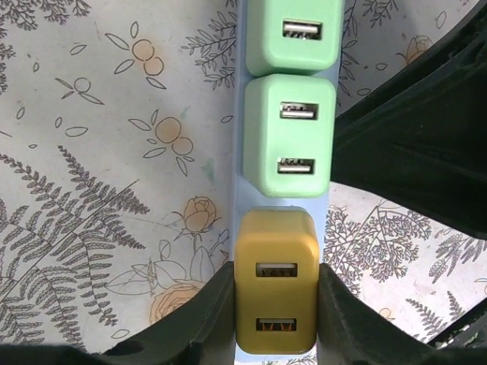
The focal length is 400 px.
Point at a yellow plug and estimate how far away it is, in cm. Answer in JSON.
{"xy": [275, 255], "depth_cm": 11.8}
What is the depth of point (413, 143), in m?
0.15
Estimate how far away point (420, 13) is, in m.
0.20
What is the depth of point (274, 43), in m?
0.12
